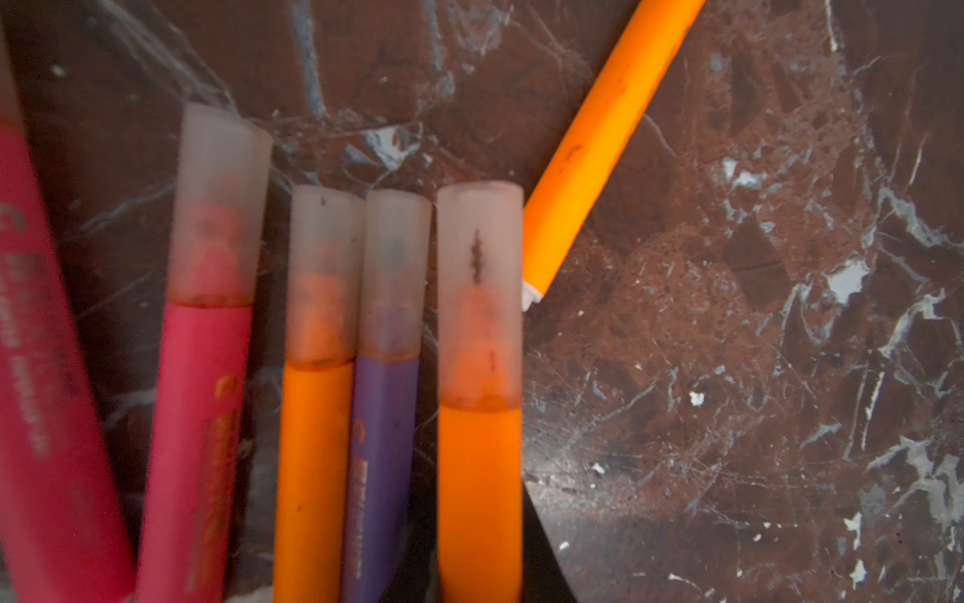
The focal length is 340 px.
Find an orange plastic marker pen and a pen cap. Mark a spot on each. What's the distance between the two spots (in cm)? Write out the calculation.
Orange plastic marker pen: at (574, 179), depth ~ 8.4 cm
Pen cap: at (226, 149), depth ~ 6.8 cm
Difference across the image ~ 7.4 cm
Depth difference = 8.4 - 6.8 = 1.6 cm
Straight-line distance = sqrt(difference across the image**2 + depth difference**2) = sqrt(7.4**2 + 1.6**2) = 7.6 cm
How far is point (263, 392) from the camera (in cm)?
8.4
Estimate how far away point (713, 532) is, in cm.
12.6
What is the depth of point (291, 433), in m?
0.074
